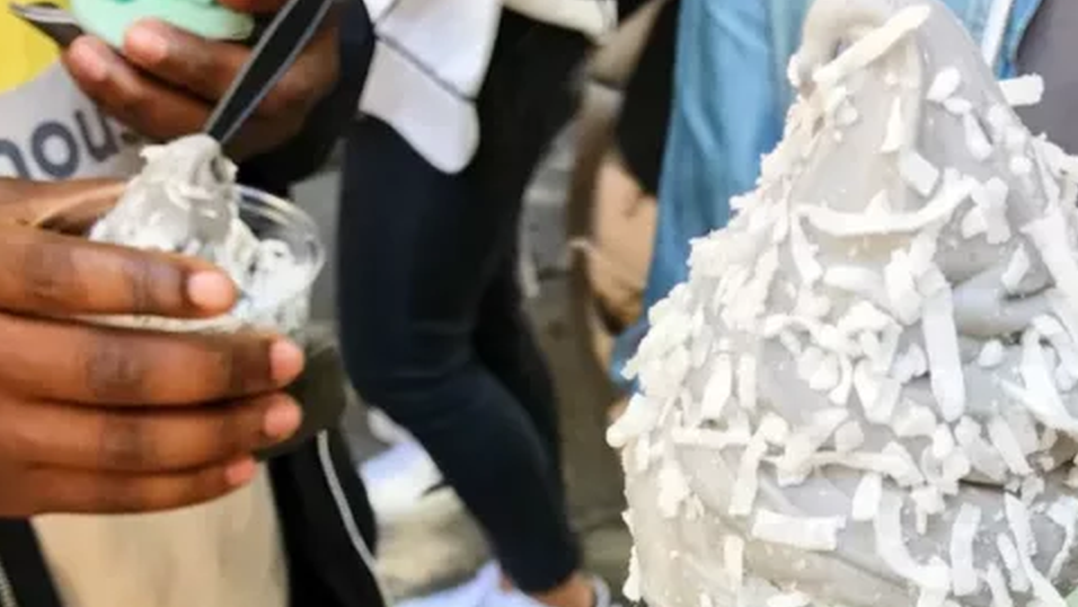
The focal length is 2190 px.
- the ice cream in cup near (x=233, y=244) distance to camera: 659 millimetres.
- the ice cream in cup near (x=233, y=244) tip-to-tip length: 90 millimetres.
